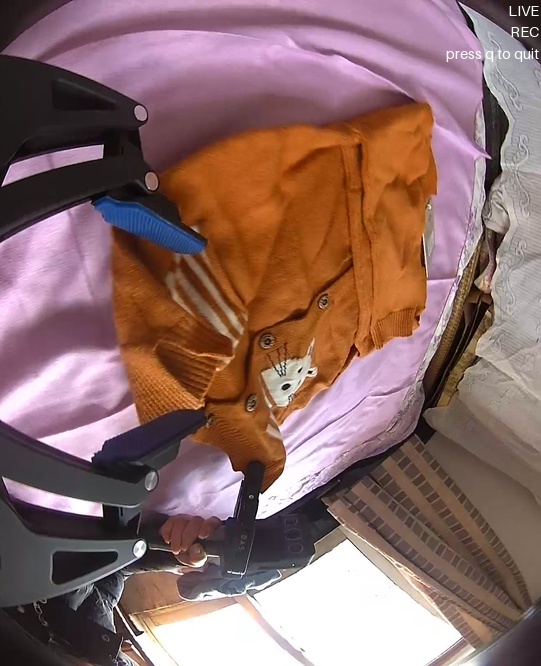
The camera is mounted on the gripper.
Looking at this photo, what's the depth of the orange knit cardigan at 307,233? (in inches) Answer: 6.9 inches
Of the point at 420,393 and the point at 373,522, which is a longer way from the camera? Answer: the point at 420,393
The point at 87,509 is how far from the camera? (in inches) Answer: 8.0 inches
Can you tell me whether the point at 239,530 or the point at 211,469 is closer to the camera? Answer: the point at 239,530
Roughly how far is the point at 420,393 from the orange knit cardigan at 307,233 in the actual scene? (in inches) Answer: 30.3 inches
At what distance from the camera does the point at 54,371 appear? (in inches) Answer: 4.8 inches
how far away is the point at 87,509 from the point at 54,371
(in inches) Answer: 9.3 inches
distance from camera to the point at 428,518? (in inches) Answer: 21.5 inches
